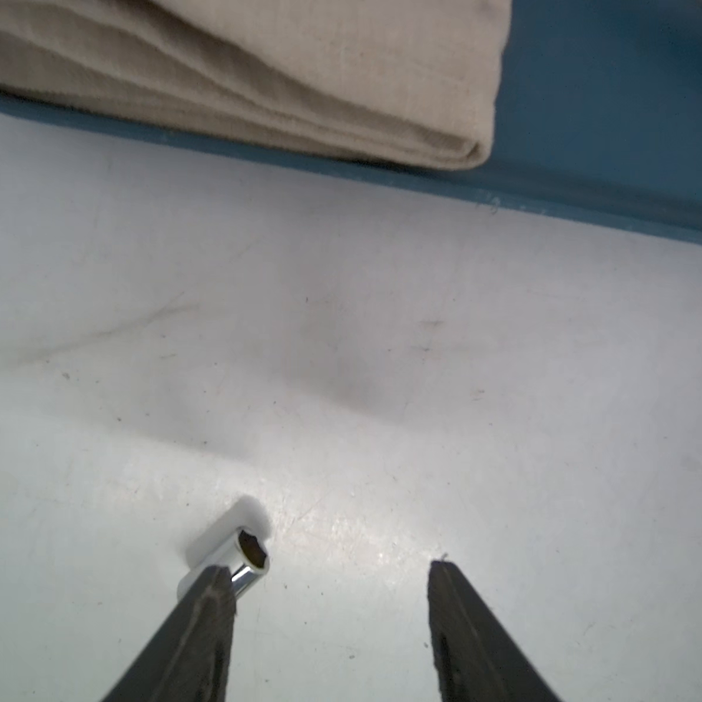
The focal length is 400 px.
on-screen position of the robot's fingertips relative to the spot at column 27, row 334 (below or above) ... below
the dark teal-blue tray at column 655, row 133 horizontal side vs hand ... right
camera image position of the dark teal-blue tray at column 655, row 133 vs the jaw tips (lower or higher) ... higher
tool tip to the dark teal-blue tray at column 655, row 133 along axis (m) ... 0.065
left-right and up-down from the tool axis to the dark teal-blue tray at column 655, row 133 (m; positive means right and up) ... [0.097, 0.089]
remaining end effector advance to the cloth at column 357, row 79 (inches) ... 1.3
